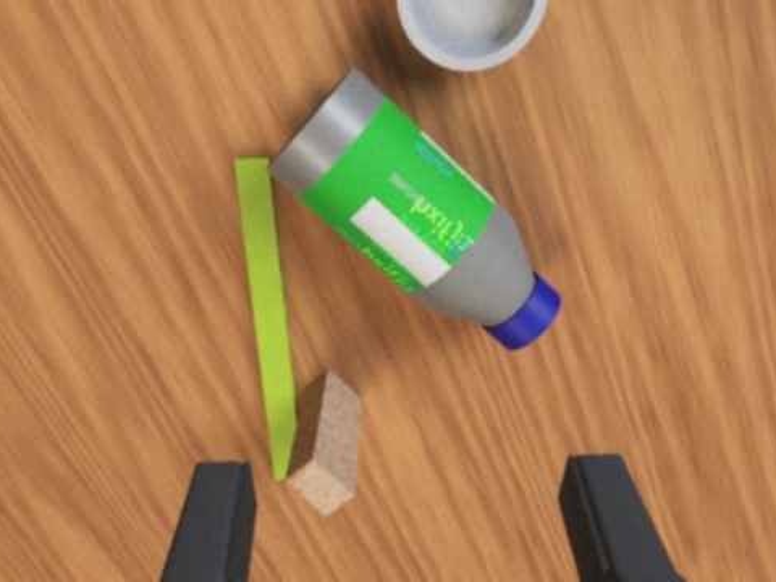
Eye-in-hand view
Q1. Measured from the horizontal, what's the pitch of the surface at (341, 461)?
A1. 90°

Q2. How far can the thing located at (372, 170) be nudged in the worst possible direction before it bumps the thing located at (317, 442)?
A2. 5.9 cm

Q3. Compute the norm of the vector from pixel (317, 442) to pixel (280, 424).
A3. 6.3 cm

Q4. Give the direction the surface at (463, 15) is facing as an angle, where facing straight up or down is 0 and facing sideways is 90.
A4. 0°

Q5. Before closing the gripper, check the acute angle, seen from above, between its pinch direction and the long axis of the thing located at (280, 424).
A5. 88°

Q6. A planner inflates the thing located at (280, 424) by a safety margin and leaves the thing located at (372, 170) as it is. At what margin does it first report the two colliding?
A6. 0.9 cm

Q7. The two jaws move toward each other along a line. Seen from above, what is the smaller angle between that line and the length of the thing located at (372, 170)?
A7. 44°

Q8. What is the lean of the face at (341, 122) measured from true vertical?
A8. 63°

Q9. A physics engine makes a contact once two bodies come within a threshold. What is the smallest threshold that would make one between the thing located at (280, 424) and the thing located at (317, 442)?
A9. 0.5 cm

